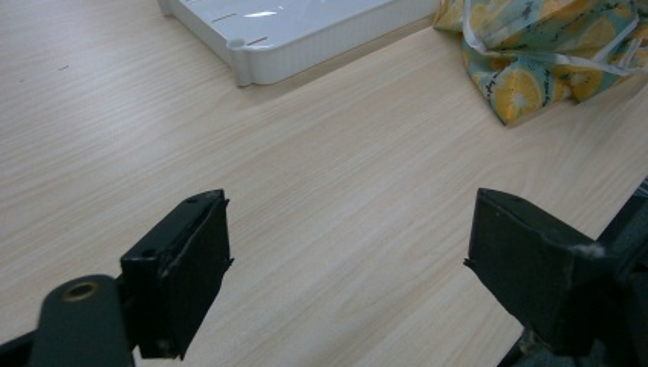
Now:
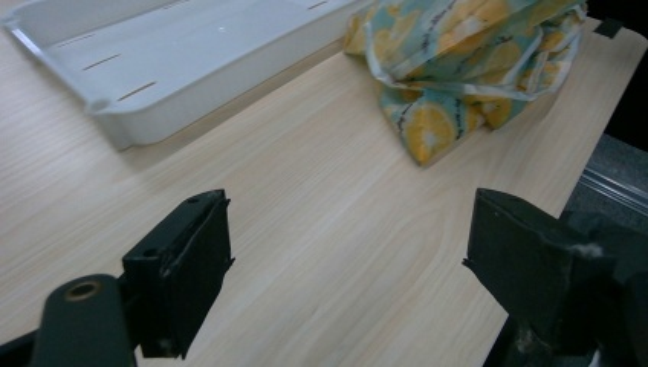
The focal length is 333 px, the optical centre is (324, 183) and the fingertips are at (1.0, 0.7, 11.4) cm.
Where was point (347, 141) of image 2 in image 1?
[438, 99]
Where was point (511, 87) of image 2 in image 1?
[602, 63]
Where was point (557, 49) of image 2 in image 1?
out of view
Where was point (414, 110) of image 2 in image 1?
[506, 74]
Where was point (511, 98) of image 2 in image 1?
[603, 71]
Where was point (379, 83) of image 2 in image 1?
[470, 52]
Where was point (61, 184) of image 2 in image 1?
[198, 106]
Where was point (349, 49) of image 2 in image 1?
[439, 24]
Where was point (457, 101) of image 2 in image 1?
[547, 72]
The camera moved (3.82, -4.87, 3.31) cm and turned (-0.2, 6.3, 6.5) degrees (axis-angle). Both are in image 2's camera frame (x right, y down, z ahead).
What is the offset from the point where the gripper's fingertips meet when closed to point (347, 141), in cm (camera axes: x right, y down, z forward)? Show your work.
Same point in image 1: (438, 99)
Lens distortion: small
With the camera's turn undone = (438, 99) rotated by (0.2, -6.3, -6.5) degrees = (389, 90)
Disparity in y = 90 - 141 = -51 px
Pixels from centre = 90 - 183 = -93 px
Depth = (focal length * move down - pixels from centre * move ahead) / disparity = (333 * (-4.87) - (-93) * 3.31) / (-51) = (-1621.71 - (-307.83)) / (-51) = -1313.88 / (-51) = 25.8 cm
Right of the camera = (x - centre x) * depth / focal length = (347 - 324) * 25.8 / 333 = 1.8 cm
Down from the camera = (y - centre y) * depth / focal length = (141 - 183) * 25.8 / 333 = -3.3 cm
Offset = (right, down, depth) - fingertips = (1.8, -3.3, 25.8) - (1.0, 0.7, 11.4) = (0.8, -4.0, 14.4) cm
If I closed now, would that point be between the fingertips? no
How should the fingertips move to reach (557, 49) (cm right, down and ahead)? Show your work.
Same point in image 1: out of view, so can't triangulate
Depth by eye: about 26.0 cm
Right of the camera: about 18.4 cm
Down from the camera: about -10.6 cm
Offset = (right, down, depth) - fingertips = (18.4, -10.6, 26.0) - (1.0, 0.7, 11.4) = (17.4, -11.3, 14.6) cm
If I closed now, would that point be between the fingertips? no
